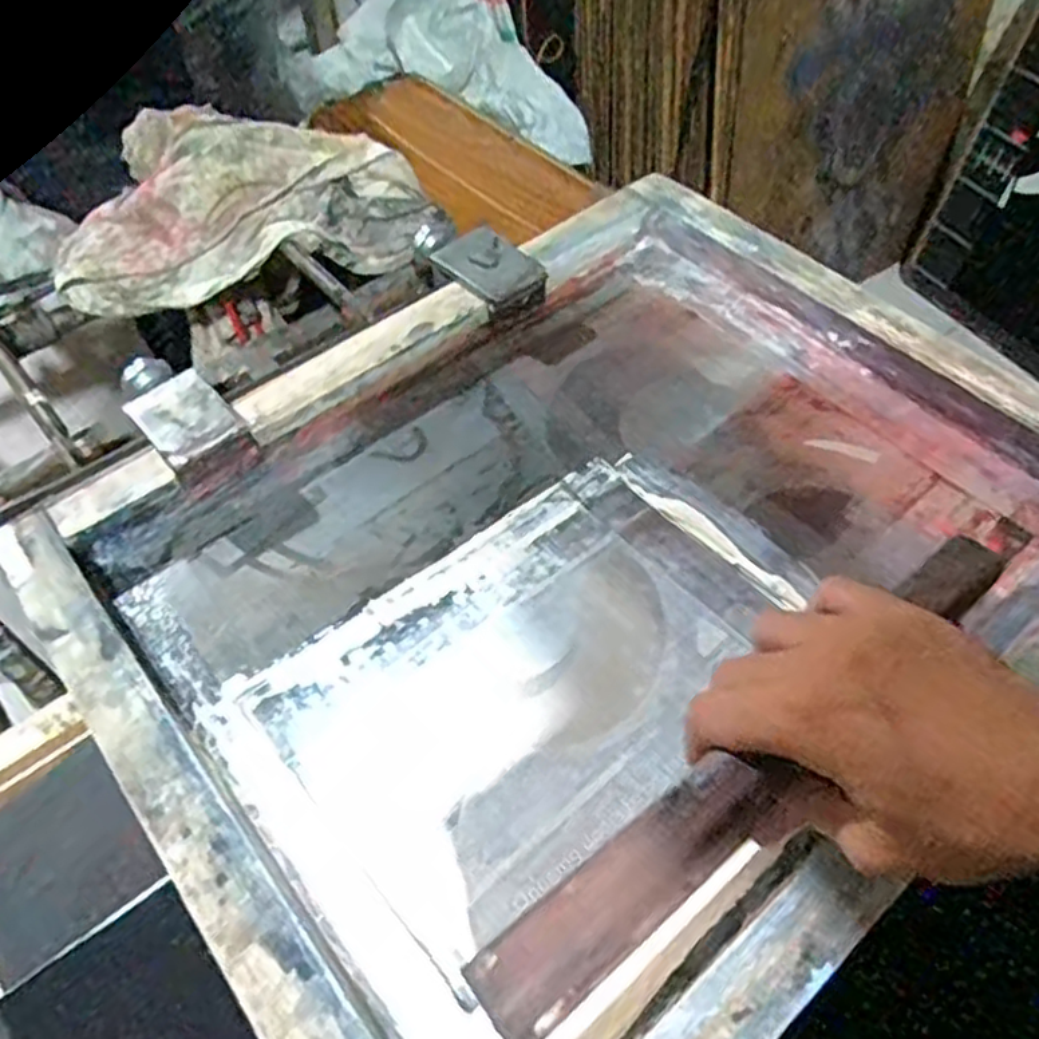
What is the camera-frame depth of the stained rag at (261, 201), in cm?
70.2
